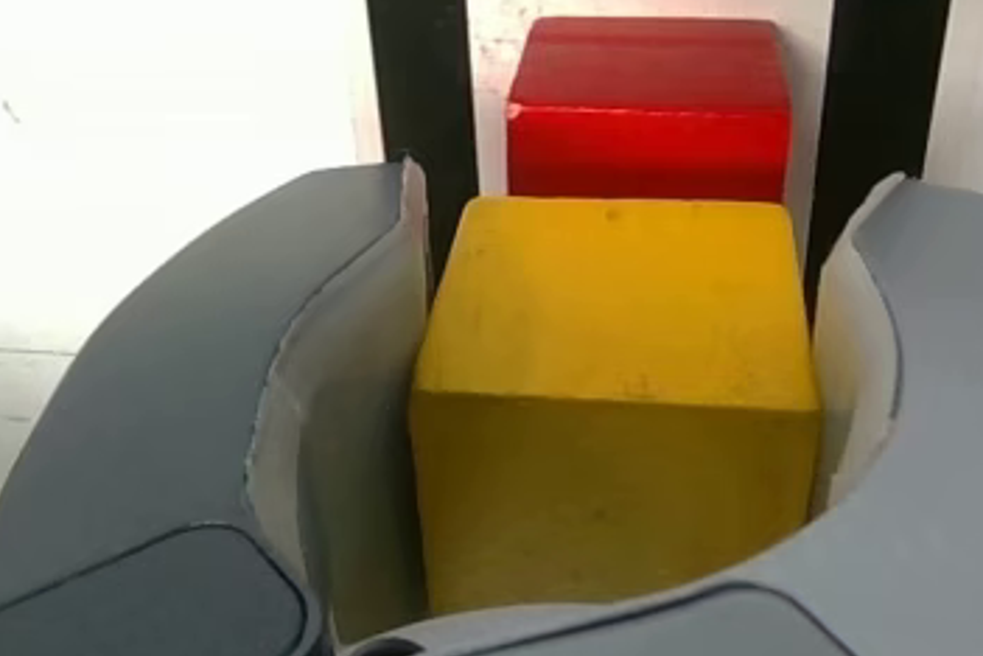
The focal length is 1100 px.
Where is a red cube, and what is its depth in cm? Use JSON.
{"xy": [648, 110], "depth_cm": 15.4}
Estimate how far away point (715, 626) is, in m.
0.06
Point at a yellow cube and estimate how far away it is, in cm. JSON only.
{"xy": [617, 385], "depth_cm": 10.9}
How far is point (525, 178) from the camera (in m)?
0.16
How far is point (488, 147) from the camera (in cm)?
20.5
